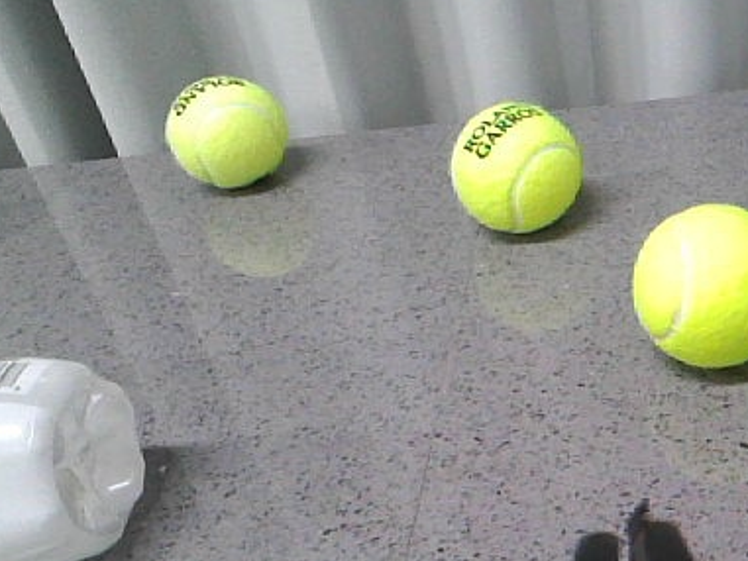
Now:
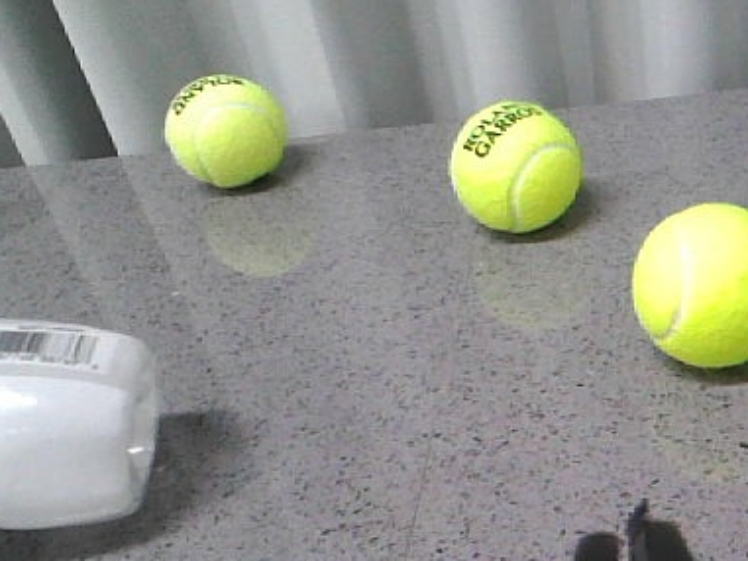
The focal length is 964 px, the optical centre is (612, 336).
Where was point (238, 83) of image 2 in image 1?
[239, 84]
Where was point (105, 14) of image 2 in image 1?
[106, 16]
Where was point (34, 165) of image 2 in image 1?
[35, 166]
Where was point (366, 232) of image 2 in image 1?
[366, 233]
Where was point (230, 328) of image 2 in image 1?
[231, 329]
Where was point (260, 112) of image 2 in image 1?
[261, 113]
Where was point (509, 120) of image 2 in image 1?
[509, 121]
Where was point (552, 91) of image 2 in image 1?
[553, 92]
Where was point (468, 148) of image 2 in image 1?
[468, 148]
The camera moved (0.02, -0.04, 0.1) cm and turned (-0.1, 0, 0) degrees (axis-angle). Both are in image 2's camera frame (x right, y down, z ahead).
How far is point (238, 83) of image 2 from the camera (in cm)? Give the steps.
Same point in image 1: (239, 84)
Lens distortion: small
With the camera's turn undone = (239, 84) rotated by (0.1, 0, 0) degrees = (239, 82)
Shift in x = 239 - 238 = 1 px, too small to triangulate
Estimated depth ≈ 57.9 cm
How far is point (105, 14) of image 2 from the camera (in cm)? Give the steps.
Same point in image 1: (106, 16)
Lens distortion: small
With the camera's turn undone = (106, 16) rotated by (0.1, 0, 0) degrees = (106, 14)
Shift in x = 106 - 105 = 1 px, too small to triangulate
Estimated depth ≈ 63.1 cm
